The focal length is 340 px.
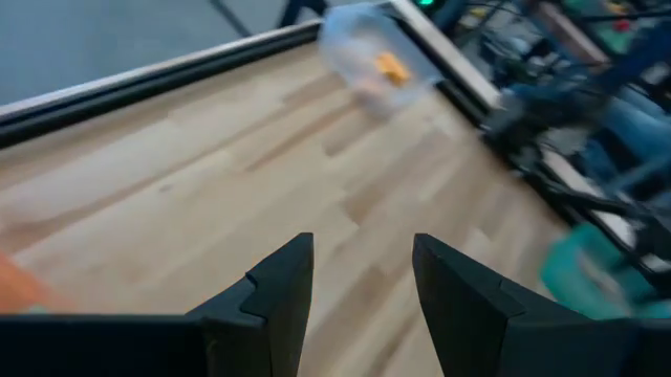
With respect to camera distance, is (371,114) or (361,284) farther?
(371,114)

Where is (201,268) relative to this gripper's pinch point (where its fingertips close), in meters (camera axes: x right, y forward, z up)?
(-0.145, 0.226, -0.057)

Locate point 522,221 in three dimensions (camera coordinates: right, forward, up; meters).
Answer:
(0.327, 0.598, -0.053)

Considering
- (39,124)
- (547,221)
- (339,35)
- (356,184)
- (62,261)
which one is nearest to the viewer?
(62,261)

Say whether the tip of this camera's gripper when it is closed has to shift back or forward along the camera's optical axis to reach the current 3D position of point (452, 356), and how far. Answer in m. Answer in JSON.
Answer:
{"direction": "back", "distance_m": 0.028}

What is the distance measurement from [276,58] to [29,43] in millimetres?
1341

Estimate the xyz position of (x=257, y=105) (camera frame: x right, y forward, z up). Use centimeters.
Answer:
(-10.9, 46.2, 11.8)

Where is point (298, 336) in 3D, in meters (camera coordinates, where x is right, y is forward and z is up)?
(-0.009, 0.081, -0.035)

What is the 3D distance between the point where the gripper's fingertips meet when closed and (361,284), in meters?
0.31

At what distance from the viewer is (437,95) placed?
2.194ft

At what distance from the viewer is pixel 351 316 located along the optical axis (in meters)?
0.38

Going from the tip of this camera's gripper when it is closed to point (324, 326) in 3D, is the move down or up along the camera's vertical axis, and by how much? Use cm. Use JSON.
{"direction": "down", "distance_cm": 12.5}

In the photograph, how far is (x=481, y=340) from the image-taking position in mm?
68

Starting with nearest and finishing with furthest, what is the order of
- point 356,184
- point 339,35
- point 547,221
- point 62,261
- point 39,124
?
point 62,261 → point 39,124 → point 356,184 → point 339,35 → point 547,221

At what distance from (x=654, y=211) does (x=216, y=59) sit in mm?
705

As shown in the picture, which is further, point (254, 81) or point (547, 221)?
point (547, 221)

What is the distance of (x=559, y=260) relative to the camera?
0.54 m

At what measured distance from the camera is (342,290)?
15.33 inches

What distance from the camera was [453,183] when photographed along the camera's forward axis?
563mm

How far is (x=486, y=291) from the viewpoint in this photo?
0.07 meters

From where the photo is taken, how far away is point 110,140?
354mm

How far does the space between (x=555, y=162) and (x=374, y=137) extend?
17.88 inches

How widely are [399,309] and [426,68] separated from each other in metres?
0.41

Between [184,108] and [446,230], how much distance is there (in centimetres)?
39.4

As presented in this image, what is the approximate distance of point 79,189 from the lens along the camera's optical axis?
12.64 inches

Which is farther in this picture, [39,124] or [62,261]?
[39,124]

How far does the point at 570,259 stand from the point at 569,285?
4.1 centimetres
